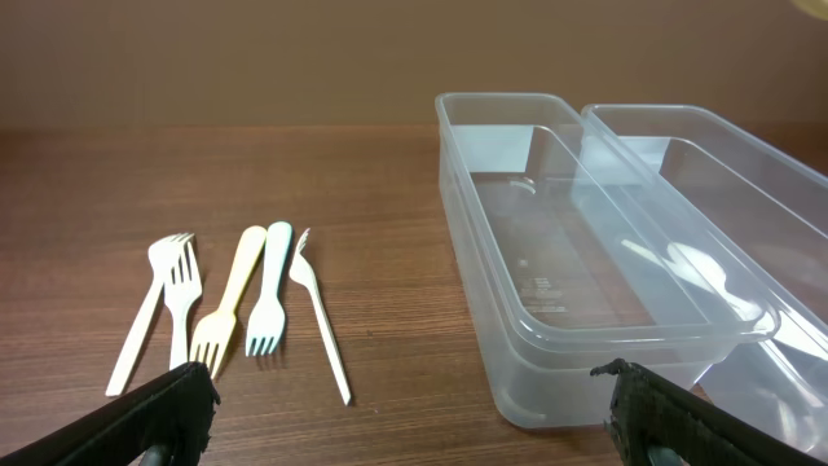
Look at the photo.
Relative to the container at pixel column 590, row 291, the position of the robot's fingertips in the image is lower.
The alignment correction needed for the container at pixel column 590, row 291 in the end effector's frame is 145 mm right and 123 mm down.
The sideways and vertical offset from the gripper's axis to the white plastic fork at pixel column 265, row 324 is 106 mm left and 117 mm down.
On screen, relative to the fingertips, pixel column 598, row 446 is lower.
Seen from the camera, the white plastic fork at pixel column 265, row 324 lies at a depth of 299 mm.
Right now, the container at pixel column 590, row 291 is 290 mm from the gripper tips.
